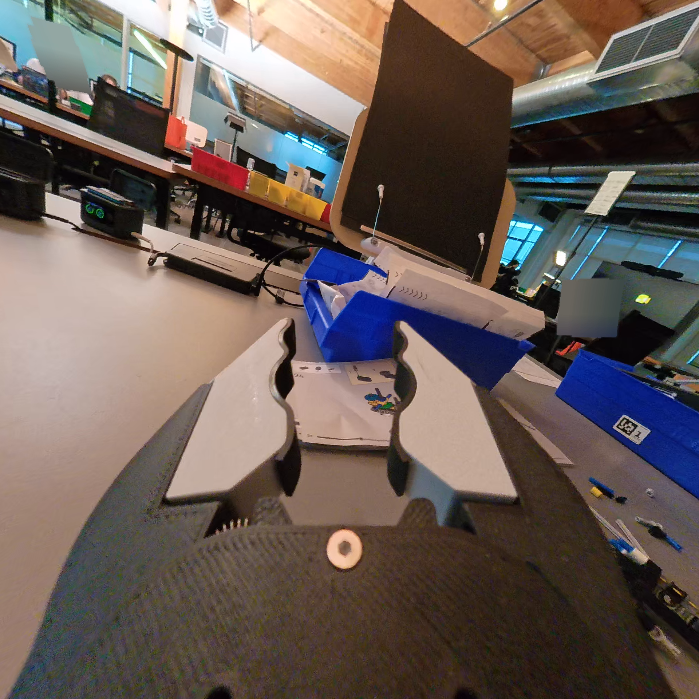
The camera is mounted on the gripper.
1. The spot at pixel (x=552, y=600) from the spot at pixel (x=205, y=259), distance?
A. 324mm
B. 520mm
B.
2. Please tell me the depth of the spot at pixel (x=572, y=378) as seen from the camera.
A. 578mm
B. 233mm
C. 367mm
A.
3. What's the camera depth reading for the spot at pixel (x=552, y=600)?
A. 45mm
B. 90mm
A.
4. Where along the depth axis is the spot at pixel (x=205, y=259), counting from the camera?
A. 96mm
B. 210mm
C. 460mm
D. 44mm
C.
